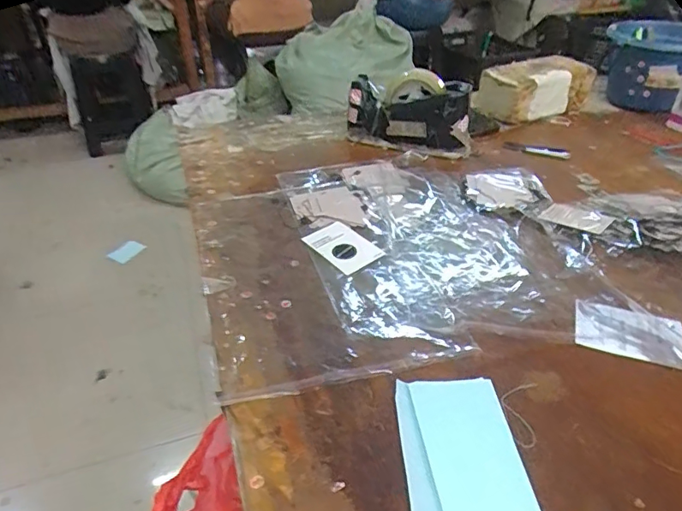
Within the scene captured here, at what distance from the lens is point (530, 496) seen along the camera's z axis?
14.50 inches

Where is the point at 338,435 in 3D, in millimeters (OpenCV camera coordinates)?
(-2, 146, 406)

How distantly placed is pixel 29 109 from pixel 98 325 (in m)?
1.090

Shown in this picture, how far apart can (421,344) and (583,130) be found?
624 millimetres

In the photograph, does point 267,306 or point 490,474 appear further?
point 267,306

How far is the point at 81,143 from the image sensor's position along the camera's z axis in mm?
2479

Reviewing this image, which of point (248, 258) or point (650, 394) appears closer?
point (650, 394)

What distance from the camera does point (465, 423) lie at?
1.357ft

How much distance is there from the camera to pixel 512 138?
2.866ft

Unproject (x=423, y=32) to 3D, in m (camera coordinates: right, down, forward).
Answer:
(0.363, -0.983, 2.185)

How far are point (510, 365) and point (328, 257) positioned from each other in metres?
0.243

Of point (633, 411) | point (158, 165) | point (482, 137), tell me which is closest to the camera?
point (633, 411)

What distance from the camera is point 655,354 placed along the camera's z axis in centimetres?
47.5

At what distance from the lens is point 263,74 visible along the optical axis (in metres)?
1.905

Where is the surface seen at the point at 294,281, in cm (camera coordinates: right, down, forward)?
(-5.3, 2.9, 56.7)

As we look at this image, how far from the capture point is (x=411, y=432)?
40.6 centimetres

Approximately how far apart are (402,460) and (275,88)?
1835 mm

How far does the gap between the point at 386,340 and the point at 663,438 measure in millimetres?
243

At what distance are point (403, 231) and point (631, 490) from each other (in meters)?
0.359

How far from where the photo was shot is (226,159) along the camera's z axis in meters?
0.793

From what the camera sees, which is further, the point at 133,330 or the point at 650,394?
the point at 133,330

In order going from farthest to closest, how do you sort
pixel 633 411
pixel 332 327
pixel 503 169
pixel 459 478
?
1. pixel 503 169
2. pixel 332 327
3. pixel 633 411
4. pixel 459 478

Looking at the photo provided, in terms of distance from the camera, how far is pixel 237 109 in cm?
209.4
